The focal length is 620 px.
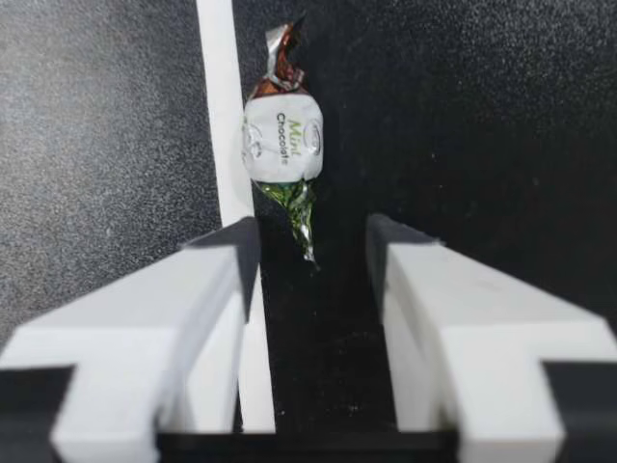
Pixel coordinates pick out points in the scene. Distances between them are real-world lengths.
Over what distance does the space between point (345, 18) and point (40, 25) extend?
80 mm

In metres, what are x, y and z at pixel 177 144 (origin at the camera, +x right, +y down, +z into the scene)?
(-0.034, -0.026, 0.163)

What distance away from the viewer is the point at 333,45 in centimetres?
15.8

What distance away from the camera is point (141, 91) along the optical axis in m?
0.162

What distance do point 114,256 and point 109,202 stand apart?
1.5 cm

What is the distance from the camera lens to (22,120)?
0.540ft

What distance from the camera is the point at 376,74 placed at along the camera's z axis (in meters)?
0.158

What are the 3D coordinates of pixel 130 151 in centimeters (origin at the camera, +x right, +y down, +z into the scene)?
(-4.7, -2.4, 16.4)

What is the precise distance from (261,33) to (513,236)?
84 millimetres

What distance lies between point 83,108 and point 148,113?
1.8 centimetres

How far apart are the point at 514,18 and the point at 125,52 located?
10.1cm

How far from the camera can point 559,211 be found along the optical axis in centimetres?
16.1

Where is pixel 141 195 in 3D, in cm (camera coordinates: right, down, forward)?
(-4.4, -1.2, 16.5)

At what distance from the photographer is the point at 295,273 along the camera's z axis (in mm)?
165

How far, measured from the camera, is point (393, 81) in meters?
0.158

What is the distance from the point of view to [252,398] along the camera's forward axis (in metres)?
0.170

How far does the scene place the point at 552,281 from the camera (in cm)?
16.3

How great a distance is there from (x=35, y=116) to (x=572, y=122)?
0.464 ft
